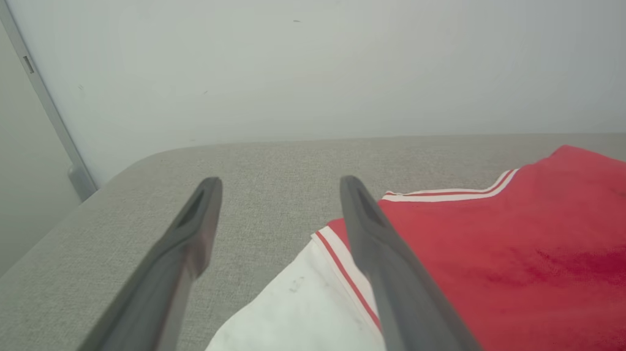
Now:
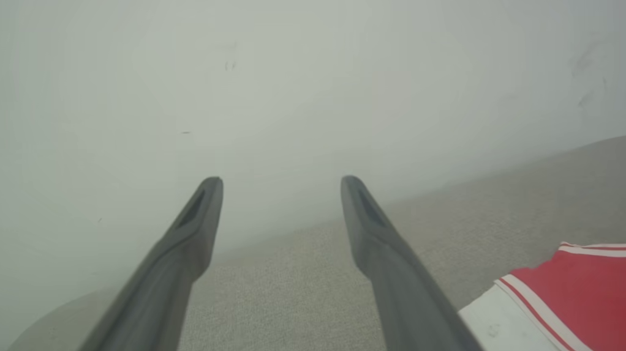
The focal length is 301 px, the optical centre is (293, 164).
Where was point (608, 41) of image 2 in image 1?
out of view
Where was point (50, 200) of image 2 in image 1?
[169, 65]
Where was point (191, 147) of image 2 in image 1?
[297, 36]
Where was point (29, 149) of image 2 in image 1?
[159, 13]
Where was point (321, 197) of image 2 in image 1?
[412, 117]
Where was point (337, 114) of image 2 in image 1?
[457, 27]
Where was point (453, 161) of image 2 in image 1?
[576, 111]
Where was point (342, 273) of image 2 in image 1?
[425, 169]
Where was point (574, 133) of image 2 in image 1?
out of view
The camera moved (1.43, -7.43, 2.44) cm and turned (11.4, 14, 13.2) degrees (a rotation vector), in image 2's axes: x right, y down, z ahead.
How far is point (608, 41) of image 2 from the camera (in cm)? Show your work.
Match in image 1: out of view, so can't triangulate
Depth ≈ 61.3 cm
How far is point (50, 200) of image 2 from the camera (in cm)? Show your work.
Match in image 1: (169, 65)
Lens distortion: too large to triangulate
Depth ≈ 53.2 cm
